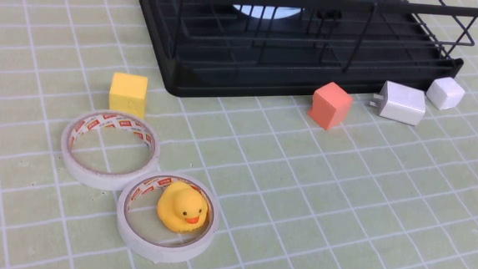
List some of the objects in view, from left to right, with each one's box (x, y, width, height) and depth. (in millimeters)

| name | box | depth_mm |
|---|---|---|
| white tape roll | [61, 110, 99, 80] | 513 |
| yellow cube | [109, 73, 39, 46] | 520 |
| white tape roll | [117, 171, 103, 92] | 486 |
| yellow rubber duck | [157, 181, 51, 51] | 451 |
| orange cube | [308, 82, 45, 48] | 593 |
| white power adapter | [370, 81, 55, 44] | 641 |
| white cube | [426, 77, 39, 33] | 686 |

